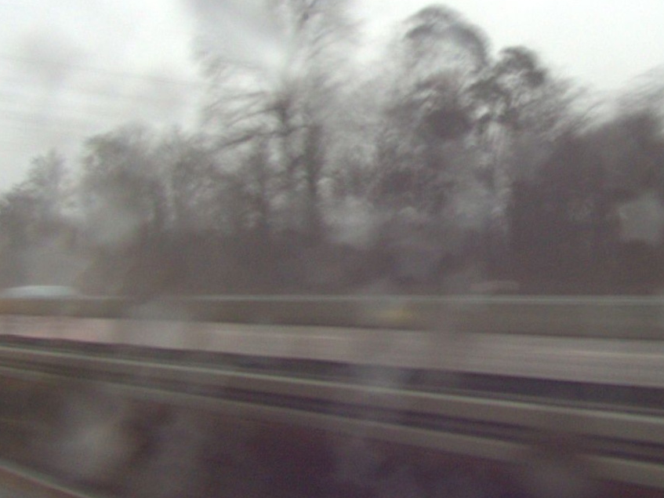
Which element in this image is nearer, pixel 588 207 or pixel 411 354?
pixel 411 354

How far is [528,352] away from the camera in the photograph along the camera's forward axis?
13.6ft

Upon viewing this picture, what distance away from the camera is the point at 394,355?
473cm

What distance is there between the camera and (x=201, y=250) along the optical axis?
52.0 metres

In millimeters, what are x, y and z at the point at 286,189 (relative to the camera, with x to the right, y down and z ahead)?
(-2786, -3706, 51430)

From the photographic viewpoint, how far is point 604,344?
3.74 m

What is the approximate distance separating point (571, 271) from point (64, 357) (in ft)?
17.4

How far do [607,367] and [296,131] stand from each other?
48647mm

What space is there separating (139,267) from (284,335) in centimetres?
5270

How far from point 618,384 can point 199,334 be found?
3480mm

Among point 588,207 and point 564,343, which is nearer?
point 564,343

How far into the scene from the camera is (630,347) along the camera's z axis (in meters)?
3.63

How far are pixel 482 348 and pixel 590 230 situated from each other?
879 millimetres

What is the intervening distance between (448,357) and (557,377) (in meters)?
0.64

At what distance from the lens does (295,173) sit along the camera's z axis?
51.2 metres

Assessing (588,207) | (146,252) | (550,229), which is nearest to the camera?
(550,229)

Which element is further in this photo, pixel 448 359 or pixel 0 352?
pixel 0 352

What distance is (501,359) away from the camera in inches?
164

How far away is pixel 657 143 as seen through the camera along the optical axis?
3682cm

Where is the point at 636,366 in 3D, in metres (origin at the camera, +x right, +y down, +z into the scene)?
(1.51, 0.56, 3.72)

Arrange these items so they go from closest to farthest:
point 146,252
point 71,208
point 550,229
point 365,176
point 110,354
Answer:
point 550,229 → point 110,354 → point 365,176 → point 146,252 → point 71,208

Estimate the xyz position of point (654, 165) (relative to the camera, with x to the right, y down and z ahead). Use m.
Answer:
(15.05, -3.80, 35.14)

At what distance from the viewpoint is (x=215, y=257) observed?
1997 inches
